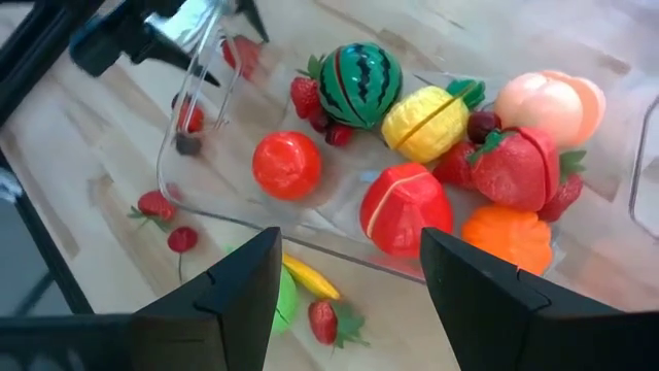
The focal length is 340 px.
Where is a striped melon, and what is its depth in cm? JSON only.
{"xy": [358, 85], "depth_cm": 23.7}
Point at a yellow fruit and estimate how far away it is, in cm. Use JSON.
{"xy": [424, 117], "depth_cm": 22.3}
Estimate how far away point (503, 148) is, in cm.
19.0
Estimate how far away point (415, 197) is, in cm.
20.2
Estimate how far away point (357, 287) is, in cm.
25.6
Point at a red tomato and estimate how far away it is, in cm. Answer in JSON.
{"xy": [286, 164], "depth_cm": 24.9}
